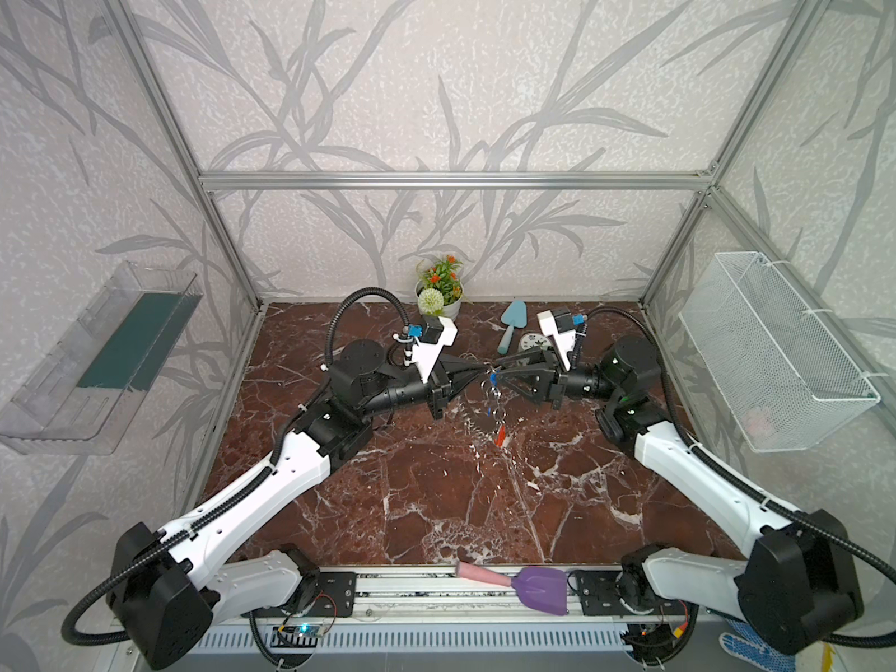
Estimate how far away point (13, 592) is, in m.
0.560
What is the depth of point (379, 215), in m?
1.071
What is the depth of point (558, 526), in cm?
83.2
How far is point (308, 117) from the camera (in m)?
0.886
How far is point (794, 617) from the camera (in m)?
0.401
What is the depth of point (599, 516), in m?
0.847
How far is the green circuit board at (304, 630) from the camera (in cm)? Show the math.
Endpoints: (283, 630), (325, 630)
Real span ≈ 7.5 cm
Span in the image = 325 − 283 = 42 px
Focal length ≈ 410 px
Distance from the camera = focal length × real span / span in the image = 410 × 7.5 / 42 = 73.2 cm
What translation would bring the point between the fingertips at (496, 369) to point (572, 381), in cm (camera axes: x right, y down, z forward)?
11.2, 1.6, -3.3
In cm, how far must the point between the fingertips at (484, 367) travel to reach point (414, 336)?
13.7
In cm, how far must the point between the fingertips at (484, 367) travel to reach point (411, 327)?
15.2
